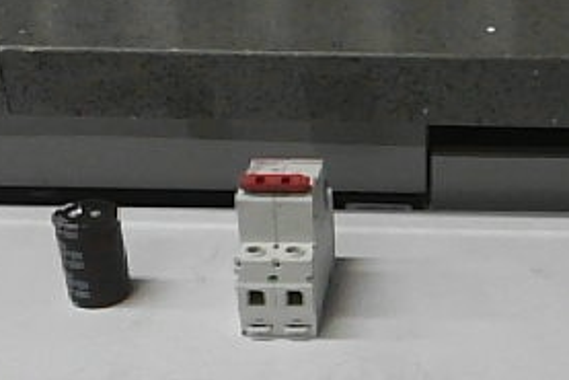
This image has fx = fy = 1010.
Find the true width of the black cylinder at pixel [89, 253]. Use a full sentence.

The breadth of the black cylinder at pixel [89, 253] is about 2.9 cm.

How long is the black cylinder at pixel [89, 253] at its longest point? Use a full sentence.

Taking its longest dimension, the black cylinder at pixel [89, 253] measures about 5.1 cm.

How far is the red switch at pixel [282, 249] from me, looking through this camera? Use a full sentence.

Relative to the camera, the red switch at pixel [282, 249] sits at a depth of 45.6 cm.

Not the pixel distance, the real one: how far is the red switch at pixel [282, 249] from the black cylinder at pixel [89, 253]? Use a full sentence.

Measured in 3D, the distance from the red switch at pixel [282, 249] to the black cylinder at pixel [89, 253] is 9.7 cm.

